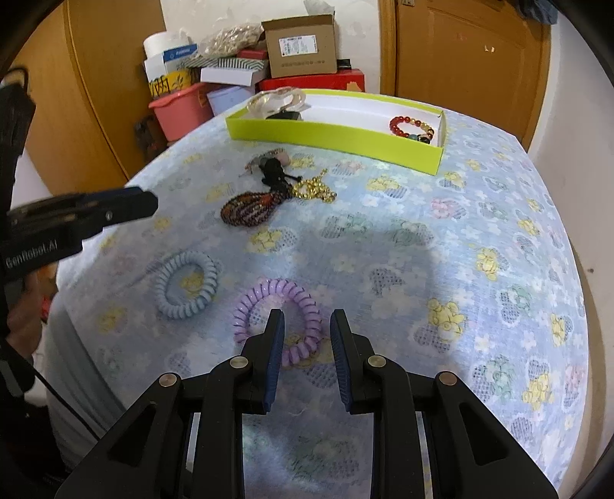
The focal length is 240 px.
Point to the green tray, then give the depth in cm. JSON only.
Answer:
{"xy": [338, 133], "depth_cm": 22.0}

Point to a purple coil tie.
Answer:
[312, 318]

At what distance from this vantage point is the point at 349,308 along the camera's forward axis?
0.438 feet

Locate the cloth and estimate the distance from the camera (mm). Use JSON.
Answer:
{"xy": [422, 246], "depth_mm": 154}

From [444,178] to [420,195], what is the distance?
49mm

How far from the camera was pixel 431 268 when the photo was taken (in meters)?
0.142

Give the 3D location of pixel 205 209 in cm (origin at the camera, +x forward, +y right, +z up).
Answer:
(20.2, -9.2, 4.4)

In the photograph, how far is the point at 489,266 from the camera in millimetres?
136

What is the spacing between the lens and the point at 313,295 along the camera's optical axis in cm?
14.1

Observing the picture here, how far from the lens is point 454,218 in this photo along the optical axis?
167mm

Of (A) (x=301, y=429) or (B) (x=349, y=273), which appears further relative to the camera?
(B) (x=349, y=273)

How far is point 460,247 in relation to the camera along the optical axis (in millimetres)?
149

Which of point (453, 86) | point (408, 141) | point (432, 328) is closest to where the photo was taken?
point (432, 328)

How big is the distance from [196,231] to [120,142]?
31.77 inches

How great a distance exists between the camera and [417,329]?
0.120 m

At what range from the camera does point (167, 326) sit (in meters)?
0.135

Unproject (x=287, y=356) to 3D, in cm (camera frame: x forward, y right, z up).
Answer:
(11.7, -1.0, -5.2)

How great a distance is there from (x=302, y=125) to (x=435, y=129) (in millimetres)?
199

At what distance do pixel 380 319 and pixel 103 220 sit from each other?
17.5cm

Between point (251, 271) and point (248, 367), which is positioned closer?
point (248, 367)
